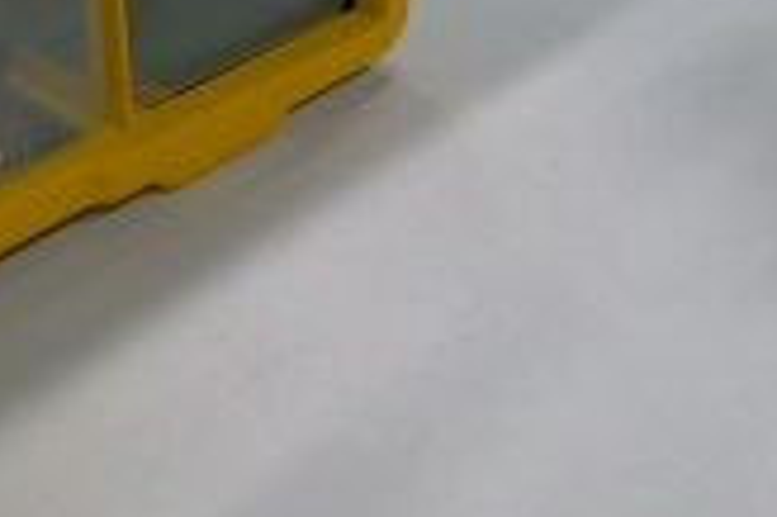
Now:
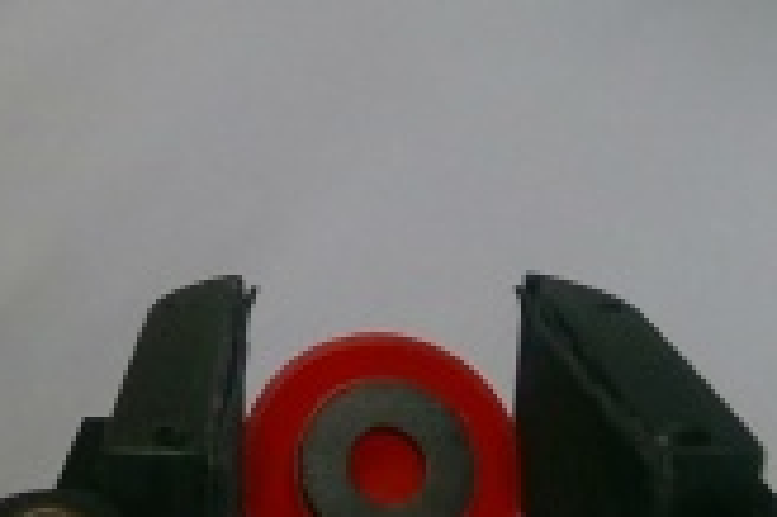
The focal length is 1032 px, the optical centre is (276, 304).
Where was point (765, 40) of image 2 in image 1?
out of view
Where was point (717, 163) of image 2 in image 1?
out of view
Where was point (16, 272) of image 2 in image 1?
[307, 445]
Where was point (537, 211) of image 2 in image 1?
[711, 418]
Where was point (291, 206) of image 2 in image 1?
[514, 407]
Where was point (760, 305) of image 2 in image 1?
out of view
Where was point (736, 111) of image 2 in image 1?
out of view
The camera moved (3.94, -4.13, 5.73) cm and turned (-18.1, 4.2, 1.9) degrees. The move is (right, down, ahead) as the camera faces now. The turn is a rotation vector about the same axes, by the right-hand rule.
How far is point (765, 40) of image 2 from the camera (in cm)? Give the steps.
Match in image 1: out of view, so can't triangulate
Depth ≈ 25.2 cm
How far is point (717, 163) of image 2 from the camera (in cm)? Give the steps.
Match in image 1: out of view, so can't triangulate
Depth ≈ 23.1 cm
